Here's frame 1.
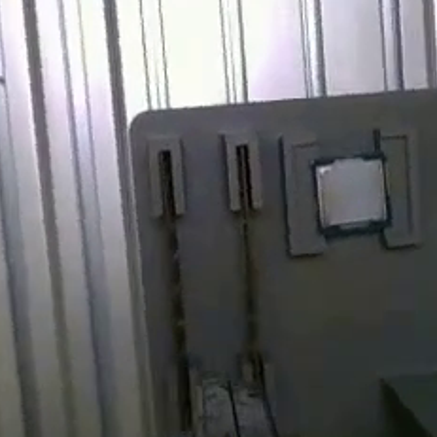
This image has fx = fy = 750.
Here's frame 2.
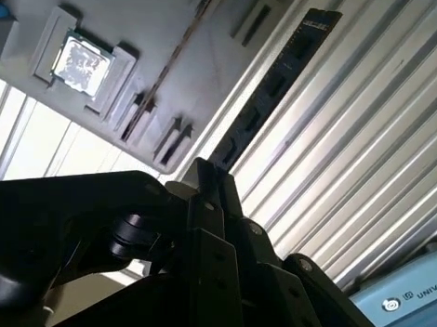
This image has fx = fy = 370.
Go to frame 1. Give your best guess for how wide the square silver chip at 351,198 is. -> Approximately 1.3in.
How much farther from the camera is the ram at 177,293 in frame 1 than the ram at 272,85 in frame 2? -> 8.9in.
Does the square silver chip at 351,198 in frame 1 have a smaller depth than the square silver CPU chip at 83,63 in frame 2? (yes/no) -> No.
